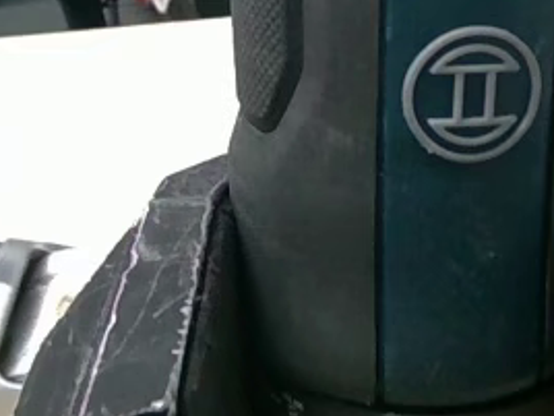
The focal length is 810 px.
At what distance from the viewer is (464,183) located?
68mm

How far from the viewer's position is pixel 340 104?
0.219 ft

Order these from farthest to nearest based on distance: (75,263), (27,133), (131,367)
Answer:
(27,133) > (75,263) > (131,367)

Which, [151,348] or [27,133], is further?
[27,133]

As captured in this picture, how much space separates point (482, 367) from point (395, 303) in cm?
1.1

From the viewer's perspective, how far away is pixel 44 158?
48.9 centimetres

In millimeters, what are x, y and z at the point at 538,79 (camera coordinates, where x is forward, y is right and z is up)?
(65, 22, 11)

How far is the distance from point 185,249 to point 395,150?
0.066ft

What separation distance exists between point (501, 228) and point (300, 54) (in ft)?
0.08

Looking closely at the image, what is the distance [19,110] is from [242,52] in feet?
1.62

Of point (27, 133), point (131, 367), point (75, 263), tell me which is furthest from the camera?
point (27, 133)

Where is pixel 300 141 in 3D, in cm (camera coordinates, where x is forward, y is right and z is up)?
(7.0, 0.2, 0.6)

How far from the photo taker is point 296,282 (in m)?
0.08

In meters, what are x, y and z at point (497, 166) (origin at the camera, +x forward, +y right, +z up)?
(0.068, 0.019, 0.004)

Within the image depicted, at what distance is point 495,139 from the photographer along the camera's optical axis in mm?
66

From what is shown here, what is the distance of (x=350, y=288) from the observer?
2.89 inches

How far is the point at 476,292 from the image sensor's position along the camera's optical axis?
0.238 ft

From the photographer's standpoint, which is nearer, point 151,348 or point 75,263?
point 151,348

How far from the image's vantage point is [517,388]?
0.08 m

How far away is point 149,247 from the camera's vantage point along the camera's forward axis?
73 mm
